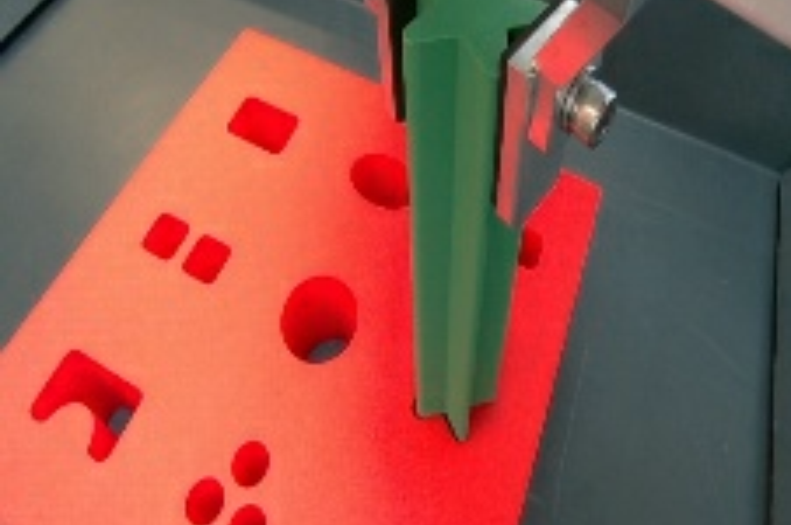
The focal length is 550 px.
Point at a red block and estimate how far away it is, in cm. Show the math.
Pixel: (211, 432)
Edge pixels: (62, 278), (522, 491)
Apparent span = sqrt((522 - 62)**2 + (491 - 278)**2) = 507 px
True span ~ 22.8 cm
Depth = focal length * true span / apparent span = 550 * 22.8 / 507 = 24.7 cm
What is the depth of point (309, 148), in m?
0.30
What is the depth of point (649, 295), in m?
0.34
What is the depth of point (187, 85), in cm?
38.5
